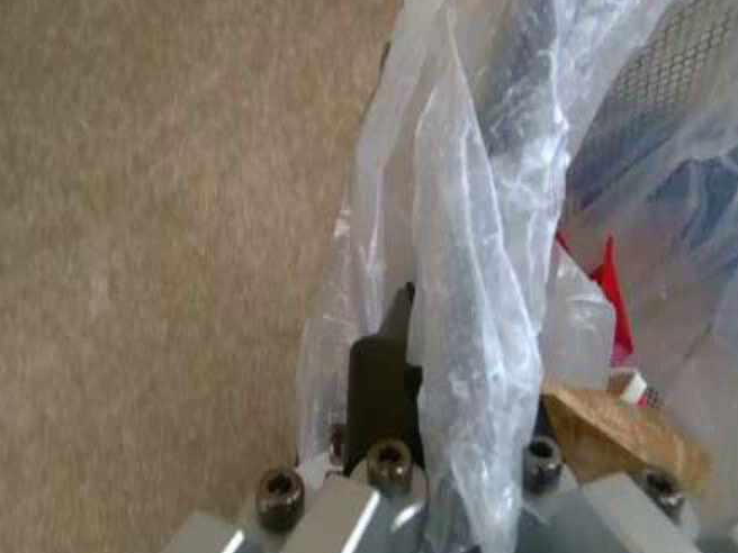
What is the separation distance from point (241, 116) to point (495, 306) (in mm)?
368

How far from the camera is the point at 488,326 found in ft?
0.35

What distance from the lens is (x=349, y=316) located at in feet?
0.52

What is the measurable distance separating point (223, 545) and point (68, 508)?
294mm

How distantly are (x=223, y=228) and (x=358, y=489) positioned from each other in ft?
1.08

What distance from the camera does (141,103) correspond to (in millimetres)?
424

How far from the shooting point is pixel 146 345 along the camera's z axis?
359 mm

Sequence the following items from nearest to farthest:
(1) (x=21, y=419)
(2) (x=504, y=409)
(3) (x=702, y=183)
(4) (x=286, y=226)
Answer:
(2) (x=504, y=409) → (3) (x=702, y=183) → (1) (x=21, y=419) → (4) (x=286, y=226)

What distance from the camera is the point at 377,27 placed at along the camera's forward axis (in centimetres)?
50.8

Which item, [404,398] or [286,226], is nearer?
[404,398]

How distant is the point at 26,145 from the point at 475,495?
0.40m

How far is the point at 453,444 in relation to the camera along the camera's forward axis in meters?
0.10

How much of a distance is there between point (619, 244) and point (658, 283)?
23 millimetres

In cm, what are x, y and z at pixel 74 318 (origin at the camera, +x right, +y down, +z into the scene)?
(-19.1, 2.1, 35.6)

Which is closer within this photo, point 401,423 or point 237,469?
point 401,423

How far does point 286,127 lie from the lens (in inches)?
17.45

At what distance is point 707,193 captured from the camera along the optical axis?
198 millimetres

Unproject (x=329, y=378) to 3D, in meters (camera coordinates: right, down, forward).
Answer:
(-0.011, 0.022, 0.157)

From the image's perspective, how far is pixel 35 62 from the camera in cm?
41.9

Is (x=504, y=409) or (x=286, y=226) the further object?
(x=286, y=226)

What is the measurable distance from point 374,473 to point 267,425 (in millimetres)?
271

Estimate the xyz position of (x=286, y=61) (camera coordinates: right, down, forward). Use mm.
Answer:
(-69, -134, 468)

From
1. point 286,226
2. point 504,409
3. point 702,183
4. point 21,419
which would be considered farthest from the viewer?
point 286,226
